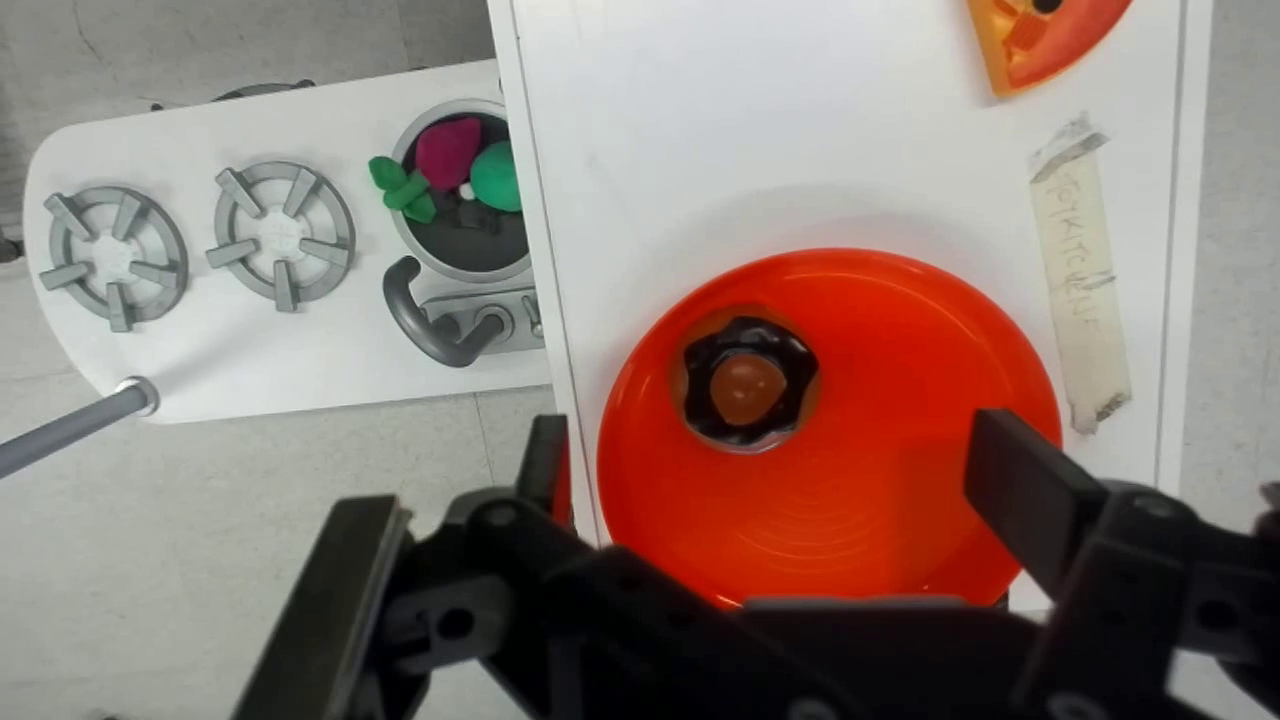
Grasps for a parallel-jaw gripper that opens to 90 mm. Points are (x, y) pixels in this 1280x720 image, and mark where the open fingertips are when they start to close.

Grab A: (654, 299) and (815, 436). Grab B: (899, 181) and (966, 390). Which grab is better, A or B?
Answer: A

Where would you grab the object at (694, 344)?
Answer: [[718, 253], [787, 450]]

